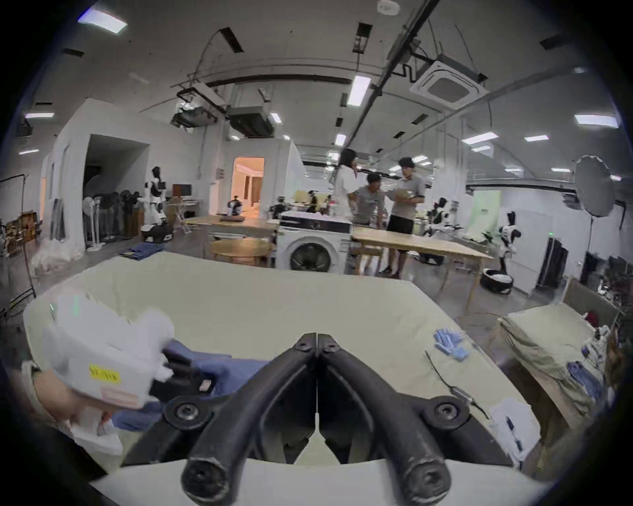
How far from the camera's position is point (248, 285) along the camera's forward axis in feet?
2.745

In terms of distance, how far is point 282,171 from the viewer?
19.407ft

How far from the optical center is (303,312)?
684 millimetres

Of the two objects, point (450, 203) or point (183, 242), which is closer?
point (183, 242)

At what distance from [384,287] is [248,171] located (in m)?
6.796

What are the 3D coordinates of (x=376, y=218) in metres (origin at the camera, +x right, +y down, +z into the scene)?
(0.926, -0.539, 2.765)

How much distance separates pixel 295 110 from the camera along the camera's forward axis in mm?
6742

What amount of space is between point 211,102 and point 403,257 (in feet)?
18.683

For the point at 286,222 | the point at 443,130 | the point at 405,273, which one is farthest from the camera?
the point at 443,130

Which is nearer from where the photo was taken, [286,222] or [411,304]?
[411,304]

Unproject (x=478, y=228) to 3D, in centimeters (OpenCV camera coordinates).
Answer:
(416.3, -64.2, 360.0)

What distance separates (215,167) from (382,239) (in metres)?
6.034

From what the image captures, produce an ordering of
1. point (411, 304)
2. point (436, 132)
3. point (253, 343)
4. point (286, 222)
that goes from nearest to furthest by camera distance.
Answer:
point (253, 343)
point (411, 304)
point (286, 222)
point (436, 132)

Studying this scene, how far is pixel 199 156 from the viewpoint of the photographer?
493.0 centimetres

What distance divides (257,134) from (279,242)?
5.620m

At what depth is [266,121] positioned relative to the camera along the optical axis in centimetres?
470.9

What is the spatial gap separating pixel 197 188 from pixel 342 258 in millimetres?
5941

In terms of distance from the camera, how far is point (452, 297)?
7.238 feet

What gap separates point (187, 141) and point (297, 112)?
5.053 meters

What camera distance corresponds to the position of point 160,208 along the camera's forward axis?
2892 millimetres

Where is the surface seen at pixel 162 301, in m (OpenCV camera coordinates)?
(-0.594, 0.187, 0.548)

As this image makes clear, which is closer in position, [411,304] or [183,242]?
[411,304]

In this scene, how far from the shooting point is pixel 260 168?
20.080 ft
